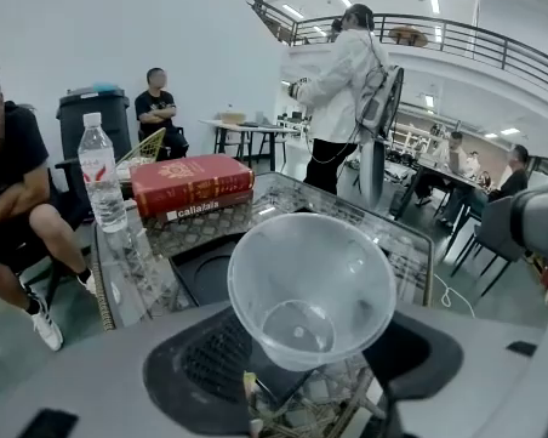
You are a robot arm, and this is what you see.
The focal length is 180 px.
the spot at pixel x=399, y=181 observed depth	3.09 m
the spot at pixel x=146, y=169 range from camera	0.39 m
the spot at pixel x=338, y=67 camera range	0.74 m
